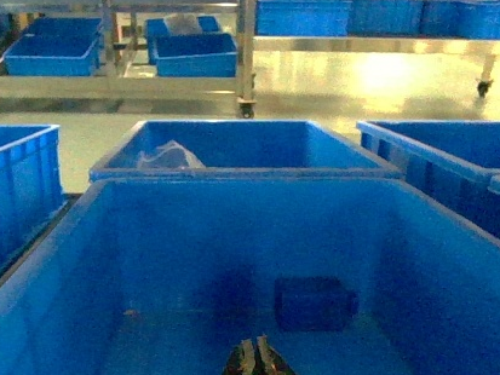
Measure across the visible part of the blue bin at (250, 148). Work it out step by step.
True span ≈ 34.2 cm
Opposite edges: (111, 150), (358, 148)
Span in pixels = √((358 - 111)² + (150 - 148)²) = 247 px
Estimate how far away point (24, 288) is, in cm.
27.8
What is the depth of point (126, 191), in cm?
52.4
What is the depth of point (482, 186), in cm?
54.6
